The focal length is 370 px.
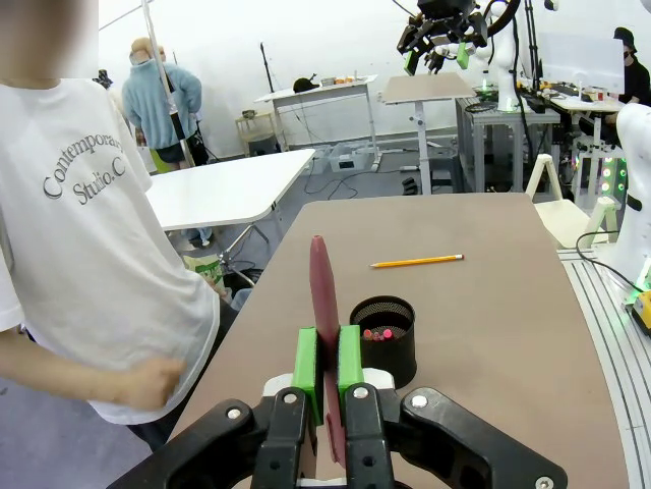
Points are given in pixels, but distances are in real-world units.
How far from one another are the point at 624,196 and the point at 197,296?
2876mm

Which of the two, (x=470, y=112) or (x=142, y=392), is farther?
(x=470, y=112)

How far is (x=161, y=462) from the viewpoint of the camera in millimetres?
80

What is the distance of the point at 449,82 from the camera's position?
2.486 meters

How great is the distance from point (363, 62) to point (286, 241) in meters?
3.730

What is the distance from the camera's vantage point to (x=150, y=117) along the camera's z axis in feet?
8.072

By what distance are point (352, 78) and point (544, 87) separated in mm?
1905

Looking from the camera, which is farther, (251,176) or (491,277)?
(251,176)

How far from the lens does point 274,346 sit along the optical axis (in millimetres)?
580

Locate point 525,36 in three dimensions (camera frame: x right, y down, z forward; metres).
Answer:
(1.534, -1.675, 2.213)

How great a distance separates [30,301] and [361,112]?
417.6cm

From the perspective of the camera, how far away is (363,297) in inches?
25.29

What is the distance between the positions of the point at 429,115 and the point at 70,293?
431.7cm

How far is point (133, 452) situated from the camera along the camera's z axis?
1409 millimetres

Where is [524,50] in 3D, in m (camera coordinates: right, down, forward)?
(1.548, -1.587, 2.296)

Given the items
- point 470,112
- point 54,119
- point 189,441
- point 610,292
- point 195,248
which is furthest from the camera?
point 195,248

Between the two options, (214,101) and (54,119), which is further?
(214,101)

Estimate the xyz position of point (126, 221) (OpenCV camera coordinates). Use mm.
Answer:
(-334, -53, 552)

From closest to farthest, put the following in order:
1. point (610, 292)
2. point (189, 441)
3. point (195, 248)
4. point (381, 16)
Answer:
point (189, 441)
point (610, 292)
point (195, 248)
point (381, 16)

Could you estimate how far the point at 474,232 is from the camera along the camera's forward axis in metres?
0.741

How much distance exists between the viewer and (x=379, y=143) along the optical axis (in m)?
4.281

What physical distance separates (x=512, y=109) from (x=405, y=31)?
6.218ft

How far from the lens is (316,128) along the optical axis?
4.360 metres
